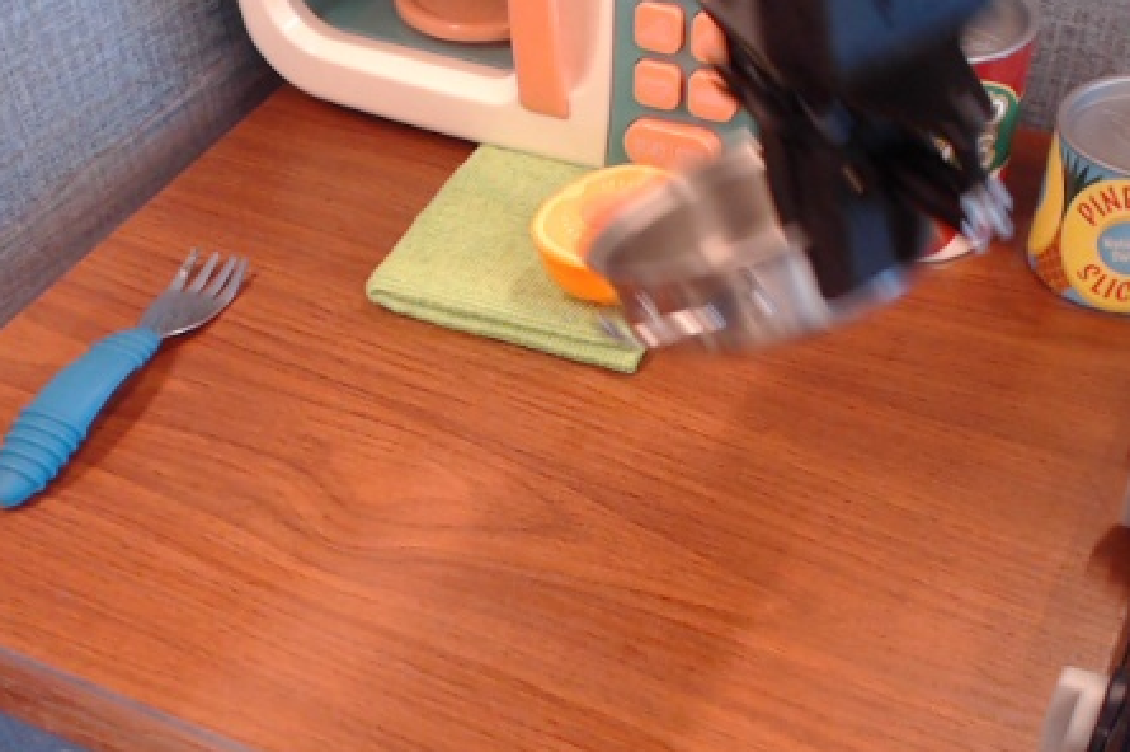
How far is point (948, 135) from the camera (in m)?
0.318
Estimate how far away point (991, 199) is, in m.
0.329
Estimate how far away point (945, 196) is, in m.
0.334
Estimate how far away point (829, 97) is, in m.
0.342
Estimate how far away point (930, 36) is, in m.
0.344
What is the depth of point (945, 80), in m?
0.331
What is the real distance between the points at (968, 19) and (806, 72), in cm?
3.8
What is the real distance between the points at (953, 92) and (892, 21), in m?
0.023
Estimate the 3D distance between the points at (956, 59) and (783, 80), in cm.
3.9
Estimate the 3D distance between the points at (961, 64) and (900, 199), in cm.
3.2
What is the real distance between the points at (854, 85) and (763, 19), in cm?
2.8
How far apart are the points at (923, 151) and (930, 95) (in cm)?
1.9
